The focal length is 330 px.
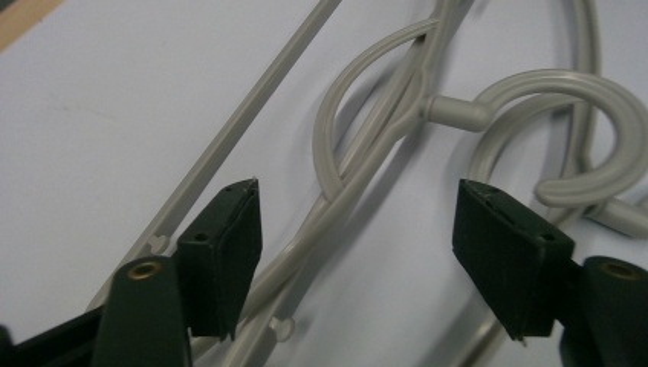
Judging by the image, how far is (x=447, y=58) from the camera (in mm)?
200

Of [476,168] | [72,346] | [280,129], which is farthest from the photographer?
[280,129]

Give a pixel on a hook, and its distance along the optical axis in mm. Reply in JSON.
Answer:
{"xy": [566, 83], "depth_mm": 133}

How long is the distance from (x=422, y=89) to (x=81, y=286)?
202 mm

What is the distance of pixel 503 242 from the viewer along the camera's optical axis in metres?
0.079

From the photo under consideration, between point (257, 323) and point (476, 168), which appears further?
point (476, 168)

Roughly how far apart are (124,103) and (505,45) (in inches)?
9.67

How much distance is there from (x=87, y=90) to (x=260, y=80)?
0.126 meters

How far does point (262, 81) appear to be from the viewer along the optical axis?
210mm

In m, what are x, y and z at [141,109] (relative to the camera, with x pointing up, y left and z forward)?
(0.048, 0.119, 0.216)

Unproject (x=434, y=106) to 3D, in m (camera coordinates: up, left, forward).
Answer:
(0.035, -0.051, 0.151)

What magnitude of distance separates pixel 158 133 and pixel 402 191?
152 millimetres

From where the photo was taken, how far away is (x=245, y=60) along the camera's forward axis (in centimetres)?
22.2

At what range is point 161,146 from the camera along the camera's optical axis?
0.201m

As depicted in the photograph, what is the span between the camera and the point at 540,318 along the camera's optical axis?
72mm

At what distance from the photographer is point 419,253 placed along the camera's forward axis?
6.10 inches

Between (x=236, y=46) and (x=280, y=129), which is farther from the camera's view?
(x=236, y=46)

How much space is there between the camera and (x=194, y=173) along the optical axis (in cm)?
18.7
